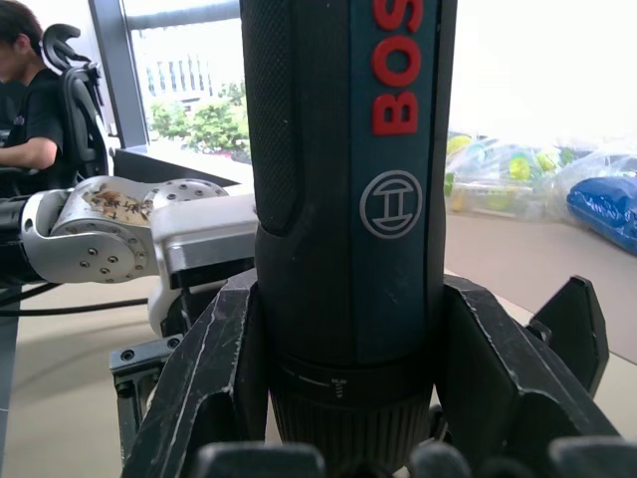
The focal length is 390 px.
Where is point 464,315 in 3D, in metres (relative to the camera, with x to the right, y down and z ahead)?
(0.027, 0.014, 0.071)

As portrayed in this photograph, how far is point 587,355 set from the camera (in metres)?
0.123

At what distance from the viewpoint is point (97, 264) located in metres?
0.237

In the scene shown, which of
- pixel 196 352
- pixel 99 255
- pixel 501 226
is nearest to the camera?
pixel 196 352

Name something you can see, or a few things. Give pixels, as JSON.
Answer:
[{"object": "seated person", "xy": [26, 69]}]

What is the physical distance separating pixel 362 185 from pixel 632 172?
0.593 metres

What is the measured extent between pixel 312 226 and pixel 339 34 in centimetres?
2.9

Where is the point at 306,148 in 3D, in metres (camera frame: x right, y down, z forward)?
(-0.002, -0.014, 0.061)

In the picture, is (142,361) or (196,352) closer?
(196,352)

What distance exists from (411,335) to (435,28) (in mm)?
52

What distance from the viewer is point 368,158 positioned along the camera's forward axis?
0.060 m

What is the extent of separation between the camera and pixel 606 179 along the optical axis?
468mm

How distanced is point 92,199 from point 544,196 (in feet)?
1.682

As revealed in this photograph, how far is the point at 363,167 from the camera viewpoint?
6.1 cm

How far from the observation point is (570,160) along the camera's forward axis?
0.525m

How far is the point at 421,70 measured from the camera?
6.0 cm

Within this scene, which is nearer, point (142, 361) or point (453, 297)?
point (453, 297)

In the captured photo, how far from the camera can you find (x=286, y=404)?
8.3 cm
